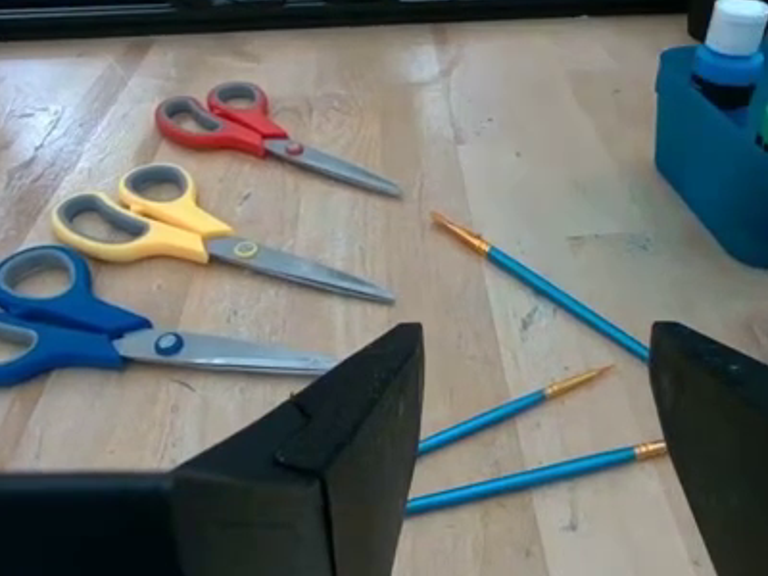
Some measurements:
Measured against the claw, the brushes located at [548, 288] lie right.
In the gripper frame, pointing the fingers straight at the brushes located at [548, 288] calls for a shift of 2.3 centimeters to the right and 6.7 centimeters down.
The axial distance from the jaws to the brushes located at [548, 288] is 16.9 centimeters.
